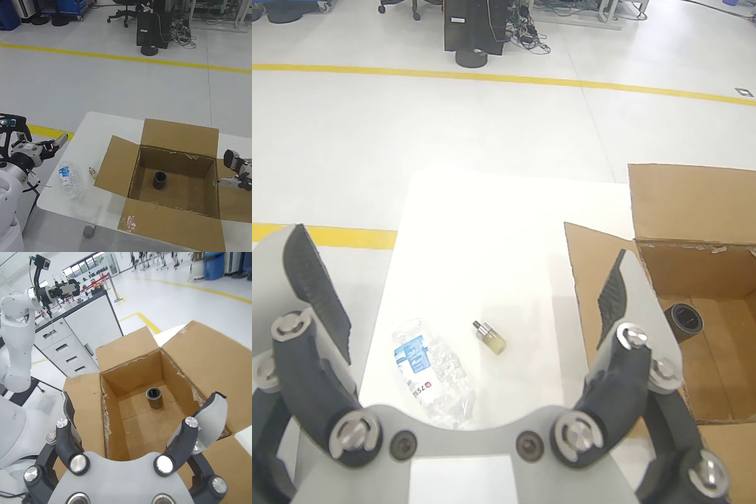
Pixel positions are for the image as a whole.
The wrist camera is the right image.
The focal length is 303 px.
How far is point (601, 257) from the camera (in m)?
0.38
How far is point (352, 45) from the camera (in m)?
2.36
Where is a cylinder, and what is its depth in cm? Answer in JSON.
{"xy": [683, 320], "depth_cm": 46.5}
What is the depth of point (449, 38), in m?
2.33
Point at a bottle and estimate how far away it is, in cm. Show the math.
Location: (431, 374)
Edges: (409, 389), (458, 360)
Apparent size = sqrt((458 - 409)^2 + (389 - 360)^2) = 57 px
Physical size ≈ 8.3 cm
Distance = focal length * physical size / apparent size = 303 * 8.3 / 57 = 44.1 cm
